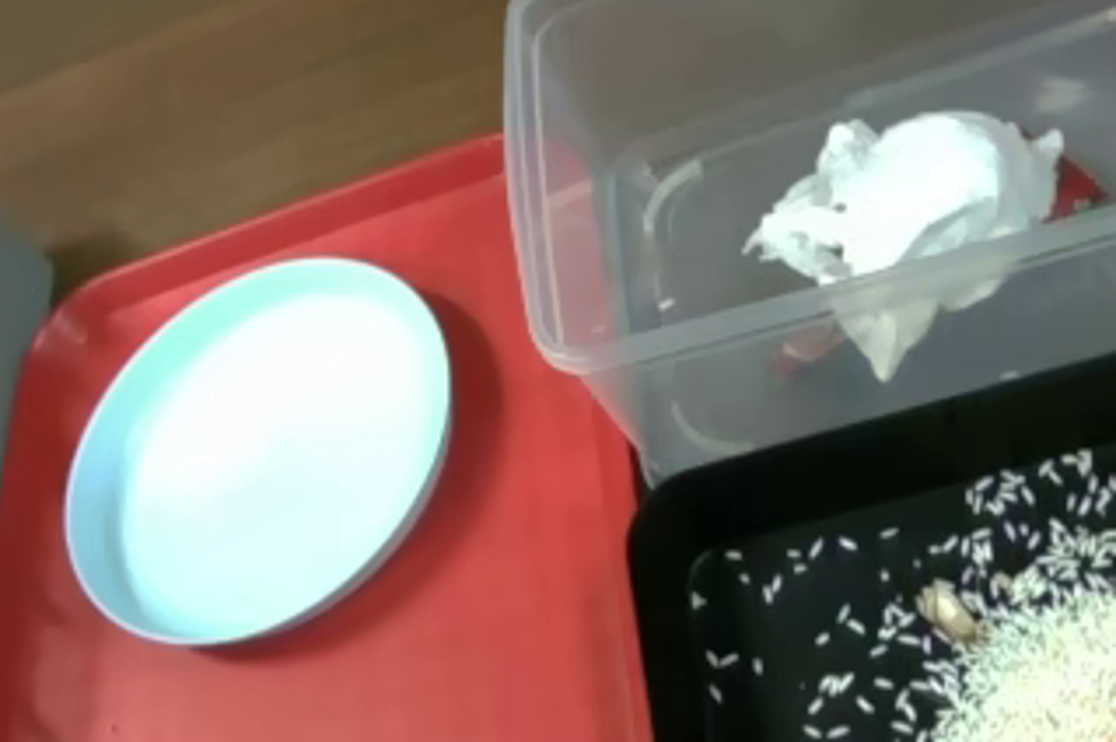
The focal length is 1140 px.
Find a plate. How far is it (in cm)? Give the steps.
Position in the image: (260, 449)
Endpoints: (89, 592), (434, 316)
Size in the image = √((434 - 89)² + (592 - 316)²) = 442 px
True size ≈ 18.2 cm
Depth = focal length · true size / size in the image = 1140 · 18.2 / 442 = 46.9 cm
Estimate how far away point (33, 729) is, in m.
0.47
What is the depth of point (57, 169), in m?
0.65
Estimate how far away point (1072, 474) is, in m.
0.38
